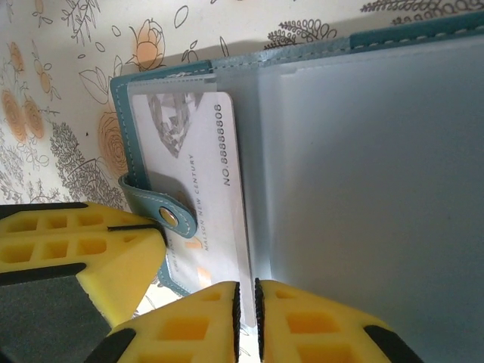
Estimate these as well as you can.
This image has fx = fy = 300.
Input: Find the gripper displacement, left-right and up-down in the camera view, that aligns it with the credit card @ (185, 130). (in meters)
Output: 0.021 m to the left, 0.045 m up
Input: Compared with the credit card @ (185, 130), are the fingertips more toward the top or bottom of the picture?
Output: bottom
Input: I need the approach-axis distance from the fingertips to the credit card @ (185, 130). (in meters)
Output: about 0.028 m
